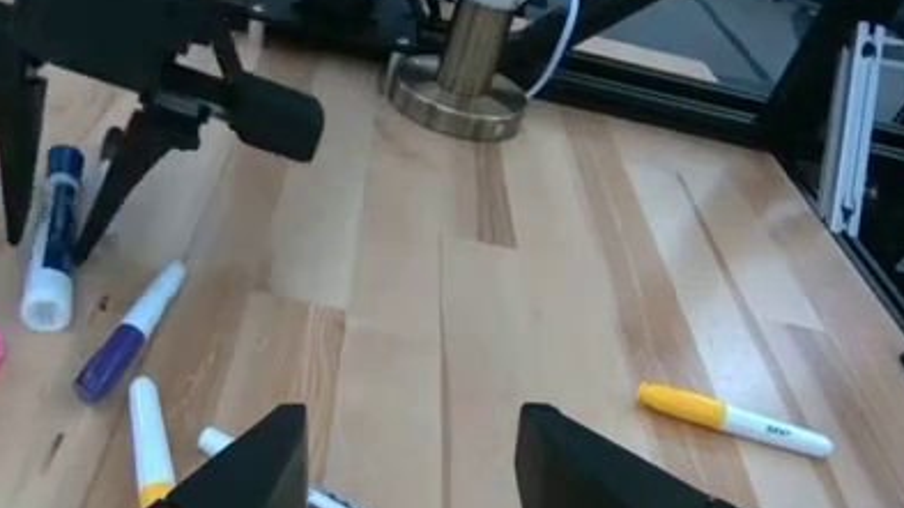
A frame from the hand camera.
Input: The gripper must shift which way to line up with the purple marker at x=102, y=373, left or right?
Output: The answer is left.
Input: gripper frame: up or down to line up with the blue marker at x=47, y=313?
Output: Move the gripper down.
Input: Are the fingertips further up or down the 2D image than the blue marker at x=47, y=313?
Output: In the 2D image, the fingertips appear further down.
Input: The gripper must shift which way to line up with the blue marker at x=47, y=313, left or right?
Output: The answer is left.
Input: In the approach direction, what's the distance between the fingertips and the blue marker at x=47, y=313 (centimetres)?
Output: 17.9cm in the pointing direction.
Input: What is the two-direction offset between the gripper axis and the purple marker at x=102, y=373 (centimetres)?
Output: Shift 10.1cm left and 5.8cm down.
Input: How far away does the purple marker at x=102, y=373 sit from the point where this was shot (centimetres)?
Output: Estimated at 27.2cm.
